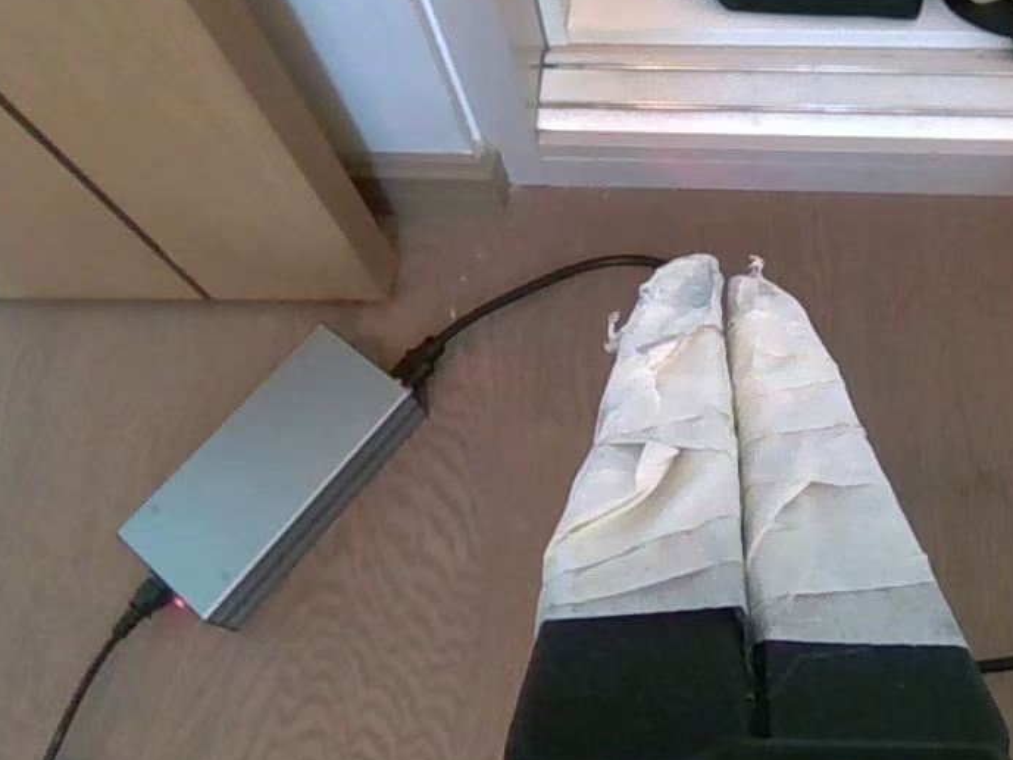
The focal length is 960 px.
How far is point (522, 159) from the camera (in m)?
0.843
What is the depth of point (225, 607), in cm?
69.0
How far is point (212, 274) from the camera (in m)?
0.772
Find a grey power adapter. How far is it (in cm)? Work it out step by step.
Pixel: (227, 528)
Opposite edges: (170, 587), (380, 371)
Size in pixels = √((380 − 170)² + (587 − 371)²) = 301 px
True size ≈ 21.6 cm
Depth = focal length × true size ÷ size in pixels = 960 × 21.6 ÷ 301 = 68.9 cm
